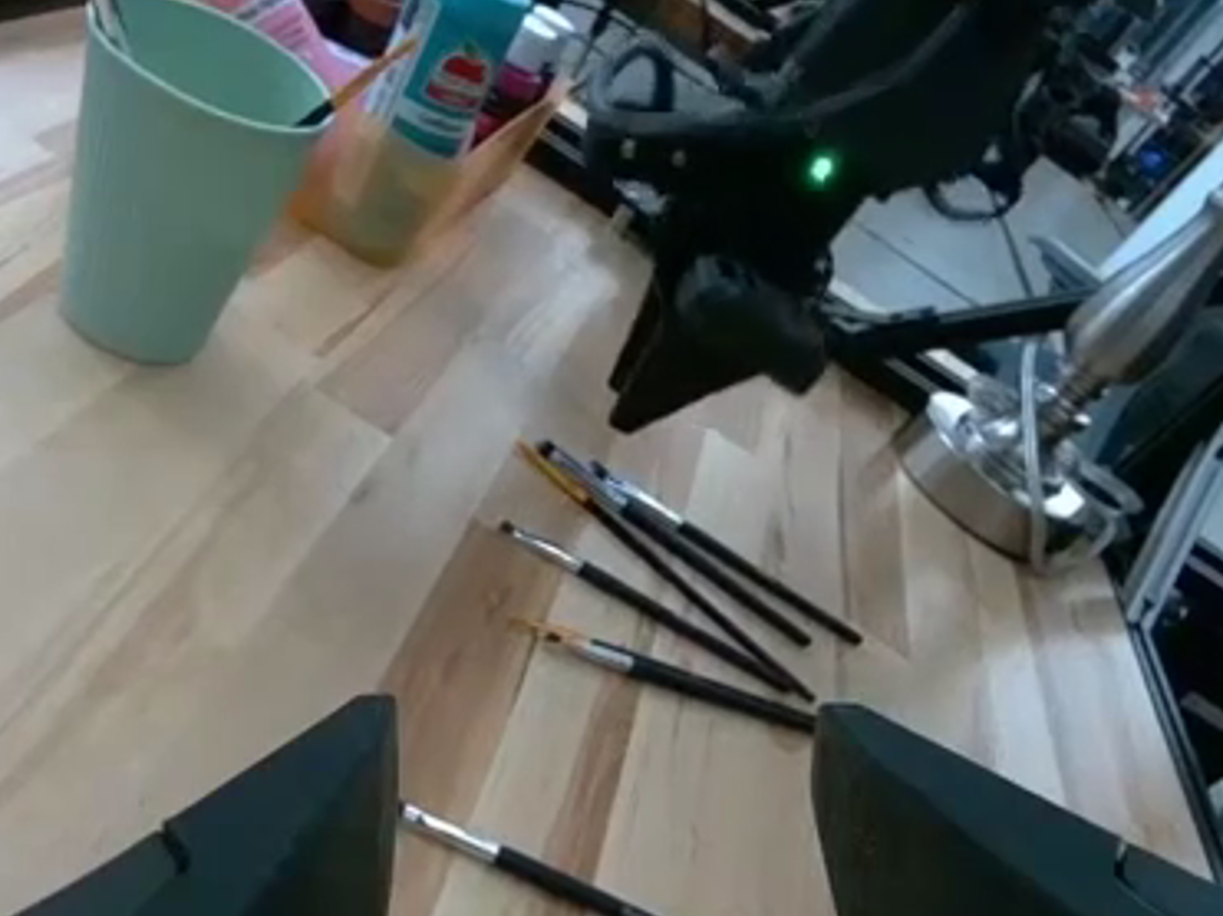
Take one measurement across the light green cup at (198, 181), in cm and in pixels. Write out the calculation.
Physical span ≈ 7.0 cm
Edge pixels: (73, 170), (290, 190)
Apparent span = √((290 - 73)² + (190 - 170)²) = 218 px
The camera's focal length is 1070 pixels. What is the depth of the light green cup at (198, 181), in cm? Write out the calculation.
Distance from the camera = focal length · physical span / apparent span = 1070 · 7.0 / 218 = 34.4 cm
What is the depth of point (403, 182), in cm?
50.5
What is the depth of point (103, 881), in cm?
6.8
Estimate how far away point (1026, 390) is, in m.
0.68
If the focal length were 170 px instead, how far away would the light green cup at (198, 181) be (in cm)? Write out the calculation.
Distance from the camera = focal length · physical span / apparent span = 170 · 7.0 / 218 = 5.5 cm
